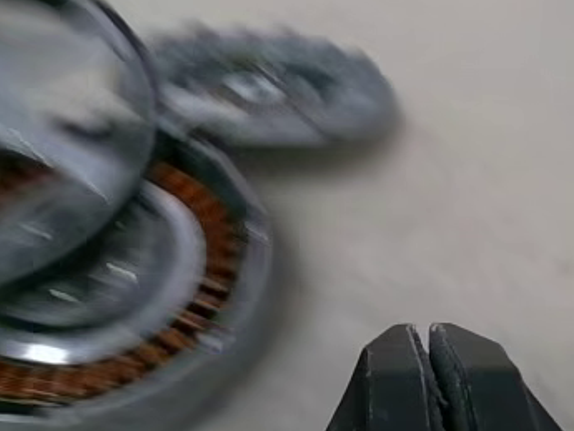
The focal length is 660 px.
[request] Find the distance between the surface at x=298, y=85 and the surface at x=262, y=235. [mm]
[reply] 60mm or so.
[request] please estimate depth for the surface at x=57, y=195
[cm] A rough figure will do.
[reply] I'd estimate 15cm.
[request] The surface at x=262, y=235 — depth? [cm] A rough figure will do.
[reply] It's 16cm away.
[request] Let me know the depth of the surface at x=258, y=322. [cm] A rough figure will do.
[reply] Close to 16cm.
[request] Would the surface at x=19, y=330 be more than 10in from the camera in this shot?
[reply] no
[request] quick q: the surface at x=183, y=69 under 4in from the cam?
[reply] no
